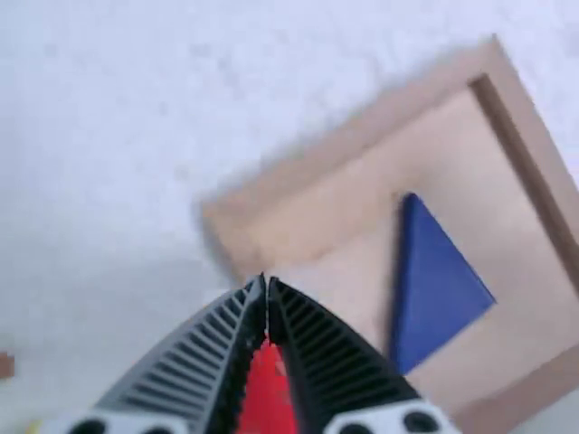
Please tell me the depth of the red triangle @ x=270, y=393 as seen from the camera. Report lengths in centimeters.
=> 14.5 cm
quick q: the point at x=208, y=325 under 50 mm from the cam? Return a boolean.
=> false
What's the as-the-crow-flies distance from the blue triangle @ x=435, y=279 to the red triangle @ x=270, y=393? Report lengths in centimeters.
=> 7.1 cm
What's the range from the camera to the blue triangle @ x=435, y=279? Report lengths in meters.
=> 0.146 m
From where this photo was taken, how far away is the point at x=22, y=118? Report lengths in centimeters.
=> 14.3 cm
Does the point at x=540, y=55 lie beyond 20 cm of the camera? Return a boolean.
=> false
